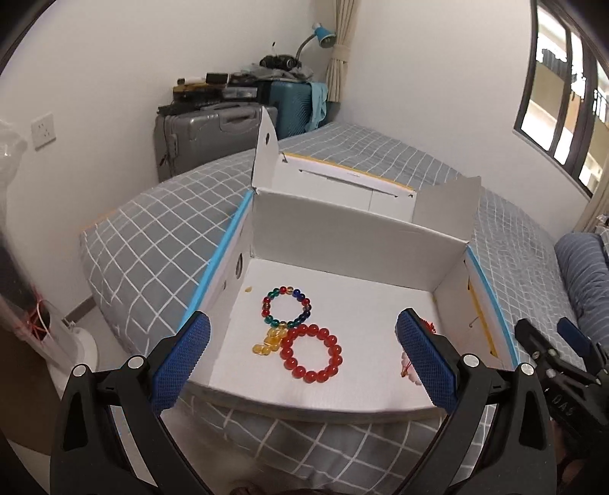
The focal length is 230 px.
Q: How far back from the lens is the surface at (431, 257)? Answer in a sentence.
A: The depth of the surface at (431, 257) is 329 mm.
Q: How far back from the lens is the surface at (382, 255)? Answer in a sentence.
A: The depth of the surface at (382, 255) is 335 mm.
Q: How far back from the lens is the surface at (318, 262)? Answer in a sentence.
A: The depth of the surface at (318, 262) is 356 mm.
